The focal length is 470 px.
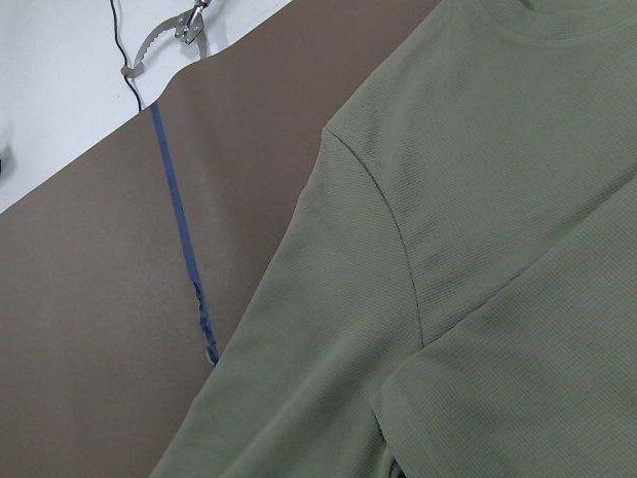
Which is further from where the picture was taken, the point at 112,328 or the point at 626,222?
the point at 112,328

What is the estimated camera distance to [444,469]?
0.28m

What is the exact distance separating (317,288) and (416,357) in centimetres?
8.6

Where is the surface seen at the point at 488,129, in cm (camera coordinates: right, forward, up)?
(11.4, 31.8, 7.4)

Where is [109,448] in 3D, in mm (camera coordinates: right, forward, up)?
(-178, 404, -179)

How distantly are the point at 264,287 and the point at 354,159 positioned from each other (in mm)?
120

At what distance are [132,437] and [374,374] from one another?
0.22 meters

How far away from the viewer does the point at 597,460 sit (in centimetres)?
24.7

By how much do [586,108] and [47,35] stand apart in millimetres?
855

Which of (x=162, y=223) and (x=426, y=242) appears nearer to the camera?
(x=426, y=242)

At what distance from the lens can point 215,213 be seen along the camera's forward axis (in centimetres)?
41.0

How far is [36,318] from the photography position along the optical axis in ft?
1.60

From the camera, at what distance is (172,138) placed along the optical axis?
45.5cm

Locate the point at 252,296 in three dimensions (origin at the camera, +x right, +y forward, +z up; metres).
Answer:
(-0.052, 0.374, -0.045)

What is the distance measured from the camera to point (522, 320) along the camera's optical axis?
0.924 ft

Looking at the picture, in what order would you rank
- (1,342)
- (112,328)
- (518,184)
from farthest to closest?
1. (1,342)
2. (112,328)
3. (518,184)

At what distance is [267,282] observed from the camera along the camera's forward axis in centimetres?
36.9

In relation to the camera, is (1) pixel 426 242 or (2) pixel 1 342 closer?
(1) pixel 426 242

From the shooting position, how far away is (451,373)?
29.3 cm

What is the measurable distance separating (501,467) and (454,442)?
0.03 meters

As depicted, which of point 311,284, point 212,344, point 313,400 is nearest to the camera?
point 313,400

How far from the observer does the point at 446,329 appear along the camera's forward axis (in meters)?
0.30

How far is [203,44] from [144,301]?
1.183ft
